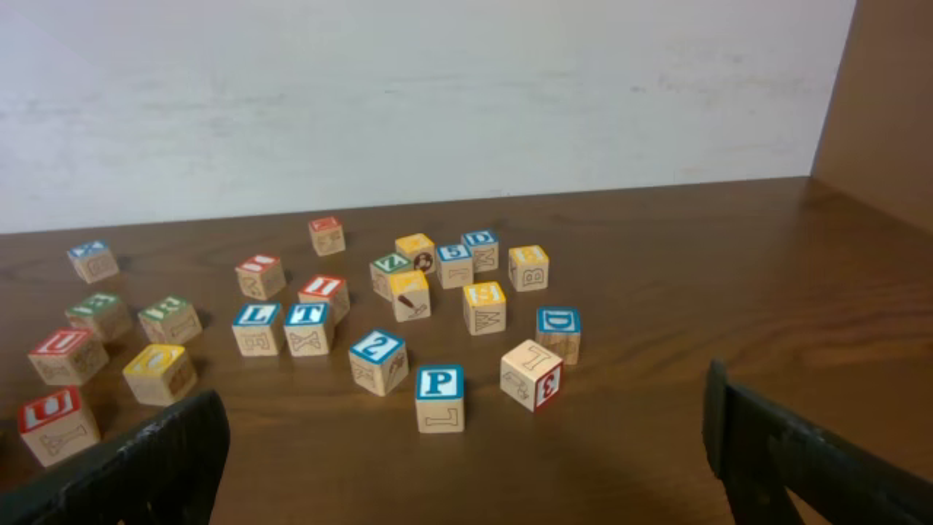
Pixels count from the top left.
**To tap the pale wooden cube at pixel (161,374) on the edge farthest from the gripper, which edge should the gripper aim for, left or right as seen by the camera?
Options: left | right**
left

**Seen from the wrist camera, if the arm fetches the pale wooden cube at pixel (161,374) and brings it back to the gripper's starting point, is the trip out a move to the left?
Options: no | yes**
yes

